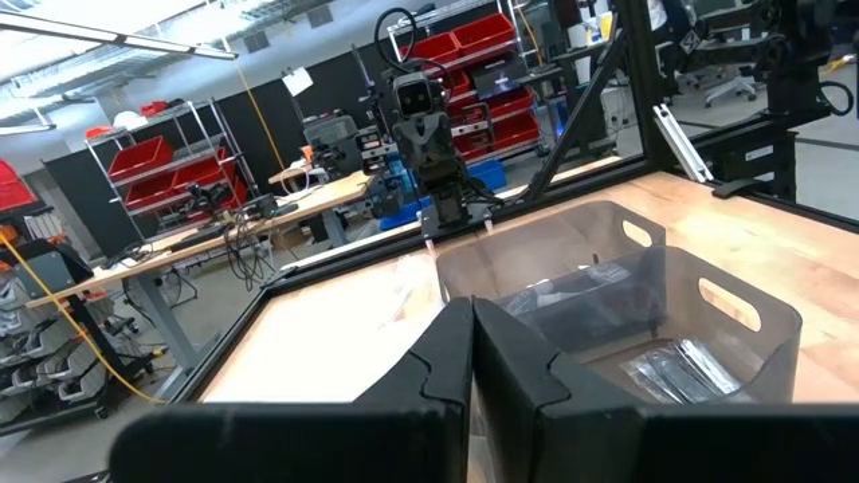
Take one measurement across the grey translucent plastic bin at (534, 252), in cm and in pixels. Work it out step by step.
Physical size ≈ 20.4 cm
Edges: (440, 281), (640, 216)
Size in pixels = √((640 - 440)² + (281 - 216)²) = 210 px
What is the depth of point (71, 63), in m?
4.087
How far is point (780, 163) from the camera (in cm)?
71.0
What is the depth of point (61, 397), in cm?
254.5
